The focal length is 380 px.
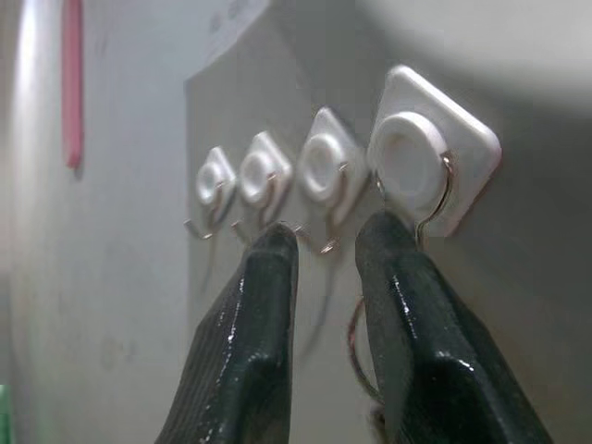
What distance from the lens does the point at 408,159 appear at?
130 millimetres

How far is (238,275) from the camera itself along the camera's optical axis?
2.87 inches

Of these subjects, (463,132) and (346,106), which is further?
(346,106)

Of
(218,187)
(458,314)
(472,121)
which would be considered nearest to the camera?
(458,314)

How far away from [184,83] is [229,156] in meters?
0.112

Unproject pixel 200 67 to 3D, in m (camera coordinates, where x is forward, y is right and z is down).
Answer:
(0.297, -0.075, -0.117)

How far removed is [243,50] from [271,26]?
0.034 metres

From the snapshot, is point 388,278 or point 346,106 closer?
point 388,278

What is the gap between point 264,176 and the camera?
0.217 m

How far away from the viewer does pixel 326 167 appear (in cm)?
17.4

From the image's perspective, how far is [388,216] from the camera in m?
0.098

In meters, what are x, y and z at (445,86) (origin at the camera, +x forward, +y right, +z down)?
(0.120, 0.048, -0.041)

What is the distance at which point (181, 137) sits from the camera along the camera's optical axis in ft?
1.053

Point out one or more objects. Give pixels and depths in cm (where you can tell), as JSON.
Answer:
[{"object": "keys", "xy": [363, 365]}, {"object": "end hook", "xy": [437, 209], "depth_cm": 12.1}]

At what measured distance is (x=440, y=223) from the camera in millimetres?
121

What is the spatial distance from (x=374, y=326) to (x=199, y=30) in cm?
29.7

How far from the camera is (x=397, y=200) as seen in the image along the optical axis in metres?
0.135

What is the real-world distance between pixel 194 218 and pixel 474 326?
261 mm
